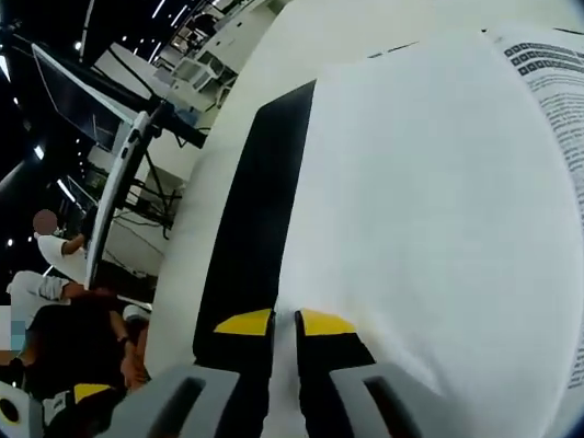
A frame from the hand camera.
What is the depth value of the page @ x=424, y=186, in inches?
4.5 inches
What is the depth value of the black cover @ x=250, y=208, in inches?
8.6 inches
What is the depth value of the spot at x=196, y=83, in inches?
97.2 inches
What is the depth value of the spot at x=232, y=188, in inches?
10.0 inches
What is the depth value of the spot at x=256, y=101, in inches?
12.4 inches
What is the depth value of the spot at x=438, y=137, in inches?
4.5 inches
